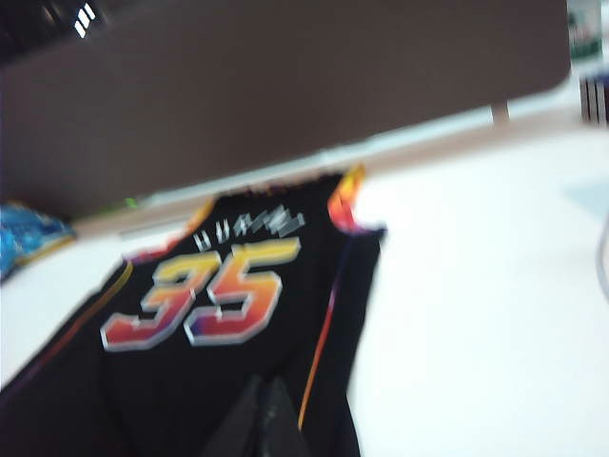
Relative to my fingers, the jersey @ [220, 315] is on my left.
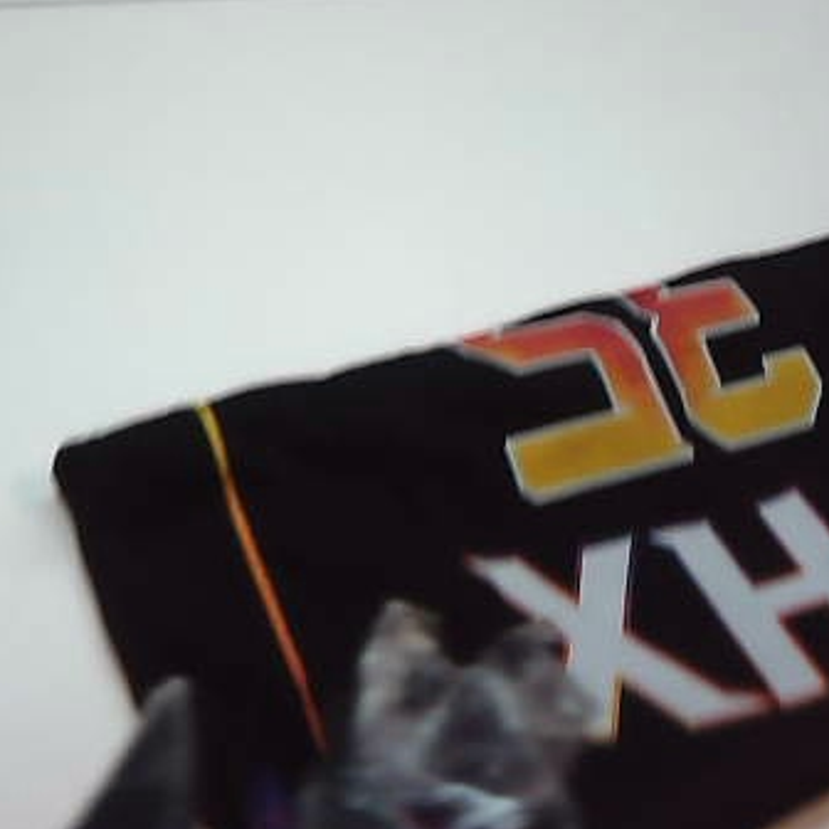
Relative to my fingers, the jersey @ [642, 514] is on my right.
